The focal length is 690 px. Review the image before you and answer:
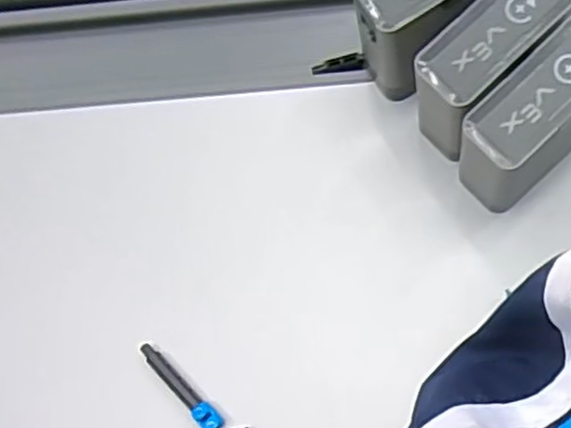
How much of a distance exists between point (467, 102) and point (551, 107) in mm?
26

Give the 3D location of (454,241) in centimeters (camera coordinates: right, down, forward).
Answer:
(6.5, 1.0, 26.0)

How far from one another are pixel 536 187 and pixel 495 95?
0.055m

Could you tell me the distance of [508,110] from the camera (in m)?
0.218

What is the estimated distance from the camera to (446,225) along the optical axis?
0.263 metres

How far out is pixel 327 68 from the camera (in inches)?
11.49

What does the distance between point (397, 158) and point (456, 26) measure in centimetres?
5.9

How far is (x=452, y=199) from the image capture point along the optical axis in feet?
0.866

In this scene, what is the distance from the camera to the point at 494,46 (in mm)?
225

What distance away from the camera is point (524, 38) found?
223mm

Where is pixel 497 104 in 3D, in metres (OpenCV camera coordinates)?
(0.068, -0.034, 0.219)

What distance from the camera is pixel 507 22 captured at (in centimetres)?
22.6

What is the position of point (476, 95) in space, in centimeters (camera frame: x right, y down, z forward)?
(6.1, -3.7, 22.1)

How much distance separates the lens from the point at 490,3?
22.9 cm

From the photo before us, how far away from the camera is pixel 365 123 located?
28.1 cm
